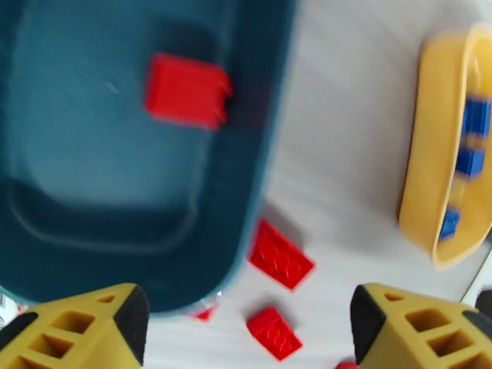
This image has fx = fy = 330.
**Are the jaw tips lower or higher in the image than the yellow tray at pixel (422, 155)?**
lower

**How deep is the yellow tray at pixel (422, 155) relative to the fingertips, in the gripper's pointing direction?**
approx. 18.1 centimeters

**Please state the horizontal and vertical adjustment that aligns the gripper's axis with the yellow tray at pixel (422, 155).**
right: 17.2 centimeters / down: 4.6 centimeters

